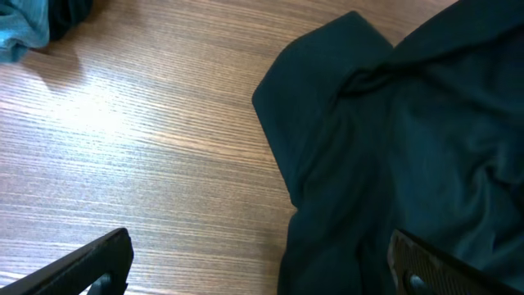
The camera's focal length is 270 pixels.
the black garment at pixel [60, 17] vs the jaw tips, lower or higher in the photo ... Higher.
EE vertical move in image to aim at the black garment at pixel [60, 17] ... Up.
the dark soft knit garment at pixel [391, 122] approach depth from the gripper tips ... 17.4 centimeters.
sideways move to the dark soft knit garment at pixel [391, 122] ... 12.7 centimeters to the right.
